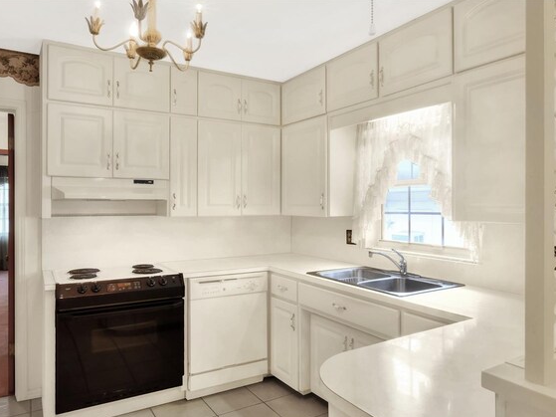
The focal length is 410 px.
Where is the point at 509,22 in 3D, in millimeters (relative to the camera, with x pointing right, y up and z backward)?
(1093, 878, -1949)

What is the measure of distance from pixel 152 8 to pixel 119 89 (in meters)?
1.42

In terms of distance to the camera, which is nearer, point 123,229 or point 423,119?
point 423,119

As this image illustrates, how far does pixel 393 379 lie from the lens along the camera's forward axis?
45.9 inches

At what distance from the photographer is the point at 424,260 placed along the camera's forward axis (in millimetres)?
2806

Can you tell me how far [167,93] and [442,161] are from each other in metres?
2.08

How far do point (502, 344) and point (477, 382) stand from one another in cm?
42

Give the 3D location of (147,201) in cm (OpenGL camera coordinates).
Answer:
(-108, 6, -339)

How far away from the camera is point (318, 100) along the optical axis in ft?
10.8

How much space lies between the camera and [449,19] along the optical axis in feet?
7.35

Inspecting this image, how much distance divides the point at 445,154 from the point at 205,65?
6.36 feet

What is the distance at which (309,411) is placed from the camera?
2802 mm

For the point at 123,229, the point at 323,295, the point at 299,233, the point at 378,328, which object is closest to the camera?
the point at 378,328

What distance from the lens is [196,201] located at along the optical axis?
3.32 metres

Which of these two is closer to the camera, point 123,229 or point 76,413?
point 76,413

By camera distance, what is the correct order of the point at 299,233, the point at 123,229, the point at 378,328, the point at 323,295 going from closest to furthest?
1. the point at 378,328
2. the point at 323,295
3. the point at 123,229
4. the point at 299,233

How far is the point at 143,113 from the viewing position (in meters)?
3.10

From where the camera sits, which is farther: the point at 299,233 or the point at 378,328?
the point at 299,233

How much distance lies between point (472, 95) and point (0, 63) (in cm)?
314

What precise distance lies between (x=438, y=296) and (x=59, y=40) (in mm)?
2888

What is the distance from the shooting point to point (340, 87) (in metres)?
3.04

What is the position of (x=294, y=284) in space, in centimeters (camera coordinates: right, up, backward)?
(12, -55, -297)

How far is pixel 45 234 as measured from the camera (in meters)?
3.02
